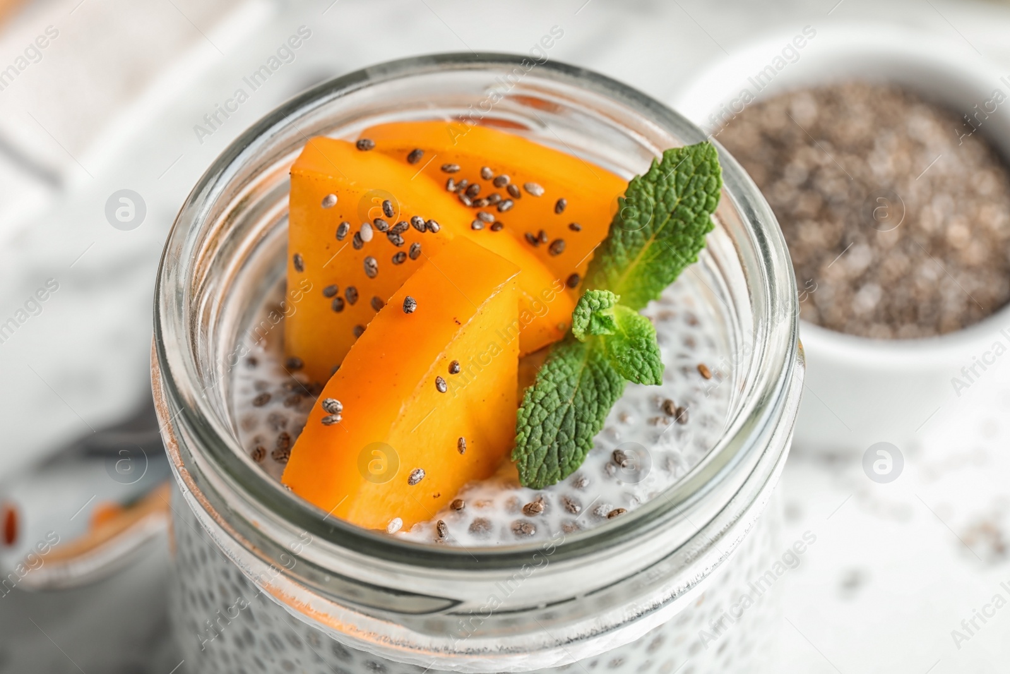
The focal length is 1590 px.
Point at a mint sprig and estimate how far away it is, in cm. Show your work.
Pixel: (615, 315)
Edges: (530, 485), (703, 143)
Size in pixels = √((703 - 530)² + (485 - 143)²) = 383 px
True size ≈ 4.3 cm
Depth = focal length · true size / size in pixels = 1590 · 4.3 / 383 = 17.9 cm
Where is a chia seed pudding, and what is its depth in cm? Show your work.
Pixel: (500, 499)
Edges: (242, 439), (722, 431)
Size in pixels = √((722 - 242)² + (439 - 431)²) = 480 px
True size ≈ 5.5 cm
Depth = focal length · true size / size in pixels = 1590 · 5.5 / 480 = 18.2 cm
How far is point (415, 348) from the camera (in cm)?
16.4
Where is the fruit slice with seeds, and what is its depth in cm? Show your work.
Pixel: (418, 396)
Edges: (341, 515), (503, 259)
Size in pixels = √((503 - 341)² + (515 - 259)²) = 303 px
True size ≈ 3.2 cm
Depth = focal length · true size / size in pixels = 1590 · 3.2 / 303 = 16.8 cm
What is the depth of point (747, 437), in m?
0.161
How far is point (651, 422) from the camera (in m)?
0.184
